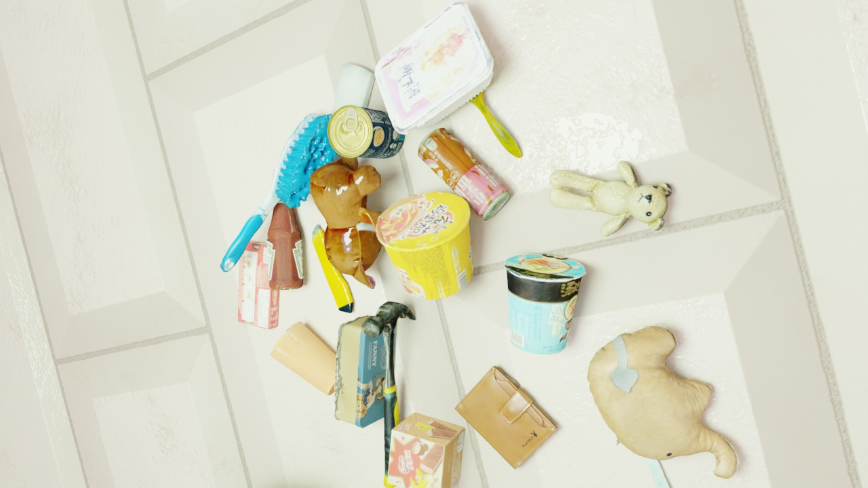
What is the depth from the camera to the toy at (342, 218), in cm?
97.1
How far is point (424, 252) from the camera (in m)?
0.847
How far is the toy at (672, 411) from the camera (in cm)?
81.8
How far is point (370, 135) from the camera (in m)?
0.906
